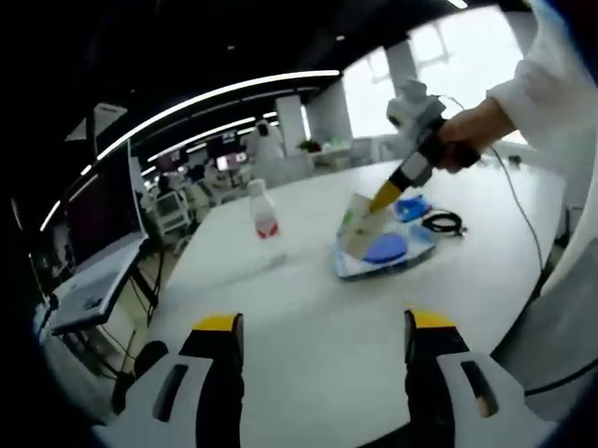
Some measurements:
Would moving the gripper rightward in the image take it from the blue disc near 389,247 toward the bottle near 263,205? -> no
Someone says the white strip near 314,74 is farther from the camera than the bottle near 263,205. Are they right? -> yes
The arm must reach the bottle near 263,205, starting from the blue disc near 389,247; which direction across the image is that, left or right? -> left
